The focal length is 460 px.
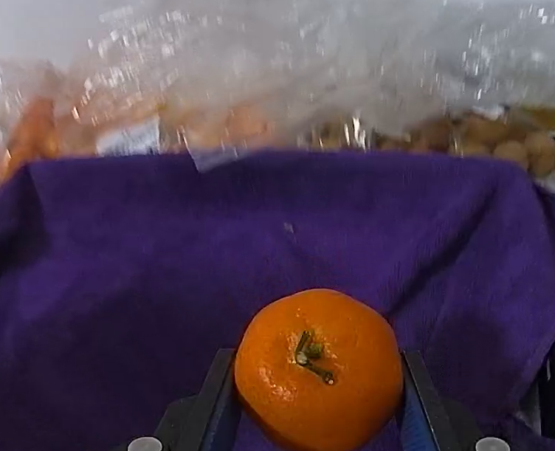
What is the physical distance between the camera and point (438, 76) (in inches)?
7.65

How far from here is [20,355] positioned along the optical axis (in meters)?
0.211

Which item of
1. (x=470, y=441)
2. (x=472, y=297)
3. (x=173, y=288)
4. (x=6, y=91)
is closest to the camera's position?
(x=470, y=441)

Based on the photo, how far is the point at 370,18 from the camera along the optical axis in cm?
23.9

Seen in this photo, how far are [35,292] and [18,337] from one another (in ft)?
0.107

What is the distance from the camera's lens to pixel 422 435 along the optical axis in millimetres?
81

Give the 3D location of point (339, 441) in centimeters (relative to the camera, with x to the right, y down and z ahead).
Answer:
(1.3, 4.7, 9.1)

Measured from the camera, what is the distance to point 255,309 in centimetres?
20.8

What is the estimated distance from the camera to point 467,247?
0.200m

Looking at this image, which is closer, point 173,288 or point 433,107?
point 433,107

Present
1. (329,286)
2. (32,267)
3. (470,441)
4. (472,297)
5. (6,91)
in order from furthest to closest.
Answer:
1. (6,91)
2. (32,267)
3. (329,286)
4. (472,297)
5. (470,441)

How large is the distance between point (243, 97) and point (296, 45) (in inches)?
1.77

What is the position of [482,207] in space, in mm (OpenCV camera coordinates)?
(97, -9, 201)

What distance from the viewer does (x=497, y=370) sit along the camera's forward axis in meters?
0.146

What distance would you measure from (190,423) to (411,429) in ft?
0.156

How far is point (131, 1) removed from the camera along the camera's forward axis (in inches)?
11.97

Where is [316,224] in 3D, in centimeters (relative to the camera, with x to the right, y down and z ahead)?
(2.0, -0.1, 23.7)

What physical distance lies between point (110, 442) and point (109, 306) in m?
0.076

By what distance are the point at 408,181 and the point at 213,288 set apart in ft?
0.360

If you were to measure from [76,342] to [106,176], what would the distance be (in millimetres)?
111

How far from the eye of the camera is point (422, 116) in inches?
8.49

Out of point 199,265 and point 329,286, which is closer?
point 329,286

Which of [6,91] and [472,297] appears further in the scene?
[6,91]
